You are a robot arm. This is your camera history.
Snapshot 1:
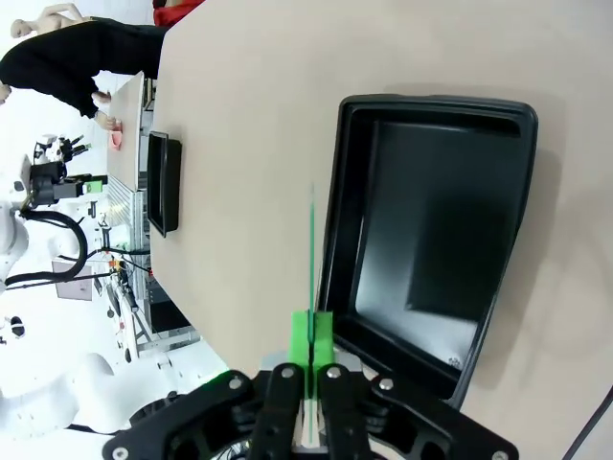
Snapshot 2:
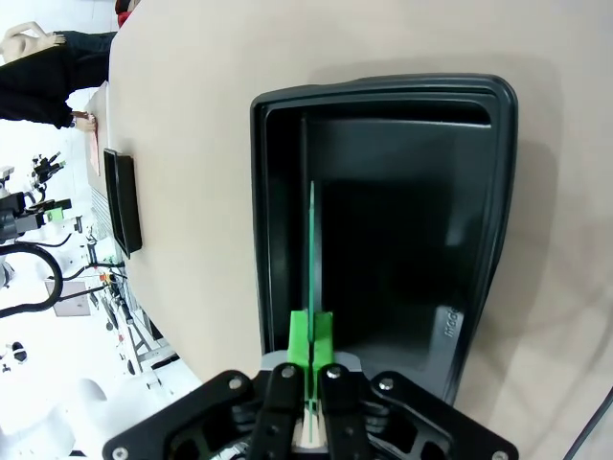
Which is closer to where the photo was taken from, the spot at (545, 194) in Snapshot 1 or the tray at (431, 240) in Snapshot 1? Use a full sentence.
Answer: Looking at the spot at (545, 194) in Snapshot 1 and the tray at (431, 240) in Snapshot 1, what sits nearer the lens is the spot at (545, 194) in Snapshot 1.
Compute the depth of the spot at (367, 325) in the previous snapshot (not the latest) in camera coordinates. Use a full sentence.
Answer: Along the camera's viewing axis, the spot at (367, 325) in the previous snapshot (not the latest) is 27.4 cm out.
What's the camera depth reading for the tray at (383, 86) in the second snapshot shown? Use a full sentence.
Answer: Looking through the camera, the tray at (383, 86) in the second snapshot shown is about 11.9 cm away.
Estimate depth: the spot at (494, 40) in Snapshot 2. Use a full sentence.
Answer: From the lens, the spot at (494, 40) in Snapshot 2 is about 10.6 cm away.
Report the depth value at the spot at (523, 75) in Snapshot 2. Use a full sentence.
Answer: The z-distance from the camera to the spot at (523, 75) in Snapshot 2 is 10.2 cm.
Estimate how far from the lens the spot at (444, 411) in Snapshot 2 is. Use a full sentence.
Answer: Seen from the camera, the spot at (444, 411) in Snapshot 2 lies at a depth of 8.3 cm.
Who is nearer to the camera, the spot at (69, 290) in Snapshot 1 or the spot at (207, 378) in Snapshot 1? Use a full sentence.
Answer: Between the spot at (207, 378) in Snapshot 1 and the spot at (69, 290) in Snapshot 1, the nearer to the camera turns out to be the spot at (207, 378) in Snapshot 1.
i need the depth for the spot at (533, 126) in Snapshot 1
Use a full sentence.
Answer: By my estimate, the spot at (533, 126) in Snapshot 1 is 13.8 cm from the camera.
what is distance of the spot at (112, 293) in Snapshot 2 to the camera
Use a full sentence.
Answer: In camera coordinates, the spot at (112, 293) in Snapshot 2 has a depth of 171.9 cm.
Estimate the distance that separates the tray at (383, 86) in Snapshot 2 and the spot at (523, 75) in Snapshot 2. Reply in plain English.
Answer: Straight-line distance, the tray at (383, 86) in Snapshot 2 to the spot at (523, 75) in Snapshot 2: 5.7 cm.
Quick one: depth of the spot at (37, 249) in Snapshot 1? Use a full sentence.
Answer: The spot at (37, 249) in Snapshot 1 lies at roughly 217.3 cm from the camera.
